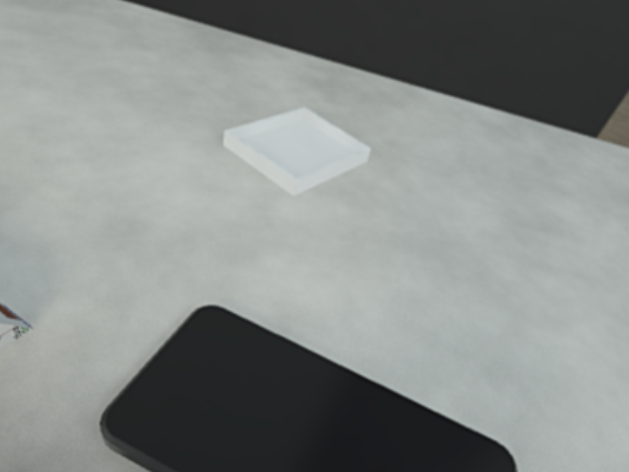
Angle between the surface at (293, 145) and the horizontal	0°
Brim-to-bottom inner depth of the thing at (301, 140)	8 mm
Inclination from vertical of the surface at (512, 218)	90°
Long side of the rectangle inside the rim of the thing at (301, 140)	73 mm
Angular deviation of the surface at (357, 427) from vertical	90°
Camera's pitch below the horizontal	39°
